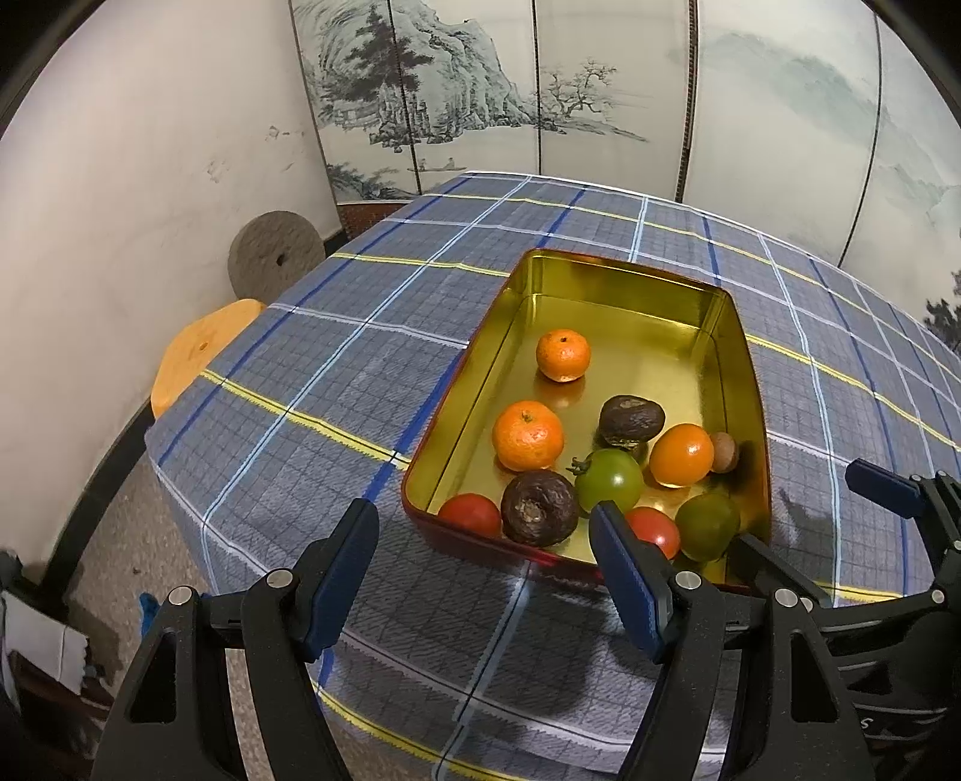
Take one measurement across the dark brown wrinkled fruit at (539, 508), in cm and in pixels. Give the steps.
Actual size ≈ 3.8 cm
Opposite edges: (500, 508), (578, 508)
Size in pixels = 578 - 500 = 78 px
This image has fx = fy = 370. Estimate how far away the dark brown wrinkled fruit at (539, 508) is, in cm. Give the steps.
Distance = focal length * actual size / size in pixels = 370 * 3.8 / 78 = 18.0 cm
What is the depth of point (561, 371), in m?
0.239
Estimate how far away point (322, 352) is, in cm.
29.7
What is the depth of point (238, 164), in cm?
100.1
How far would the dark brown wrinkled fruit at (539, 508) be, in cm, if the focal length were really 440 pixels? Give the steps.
Distance = focal length * actual size / size in pixels = 440 * 3.8 / 78 = 21.4 cm
